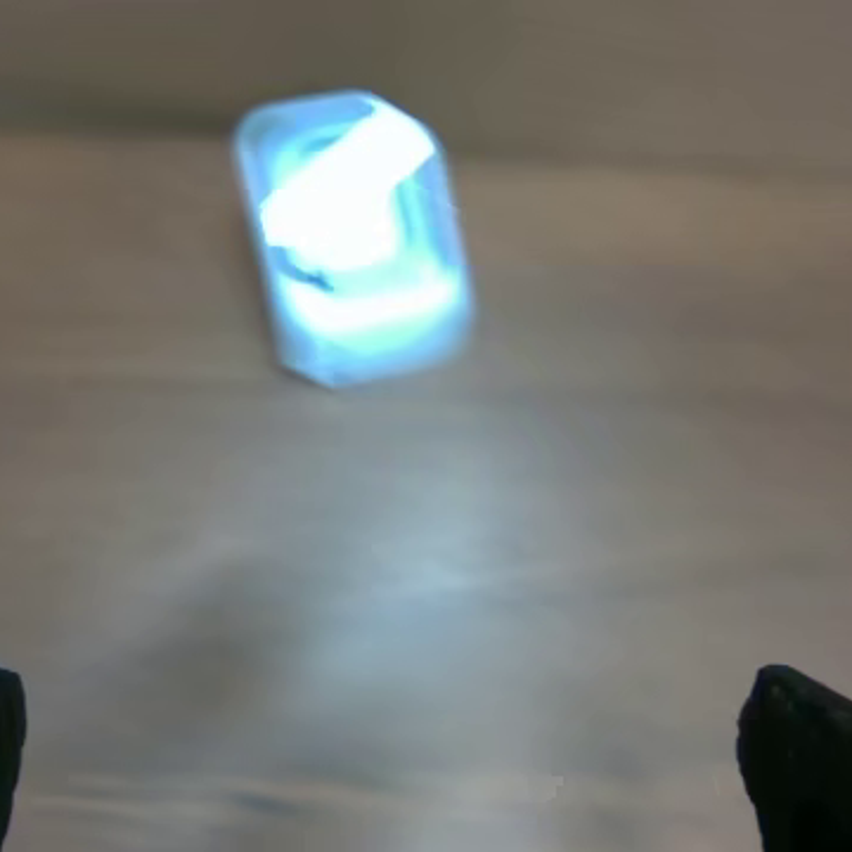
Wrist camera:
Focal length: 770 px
the blue-and-white tissue pack near x=337, y=155 len: 15.1 centimetres.
breadth of the blue-and-white tissue pack near x=337, y=155: 10.3 centimetres.
camera depth of the blue-and-white tissue pack near x=337, y=155: 38.8 centimetres.
